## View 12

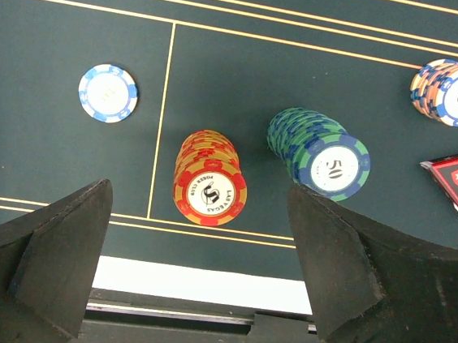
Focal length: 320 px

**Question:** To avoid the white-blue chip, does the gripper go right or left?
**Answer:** right

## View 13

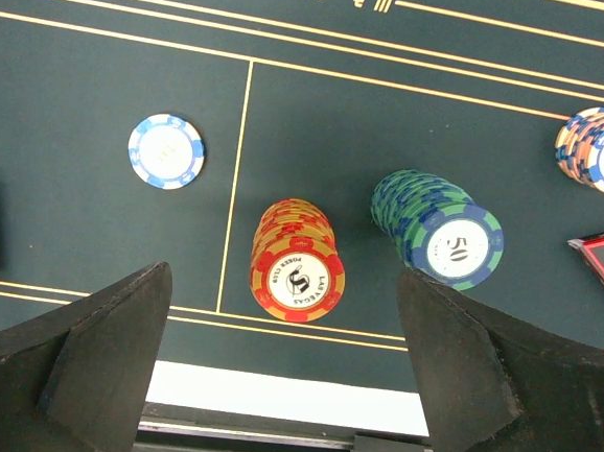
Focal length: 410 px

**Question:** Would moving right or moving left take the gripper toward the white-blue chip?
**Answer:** left

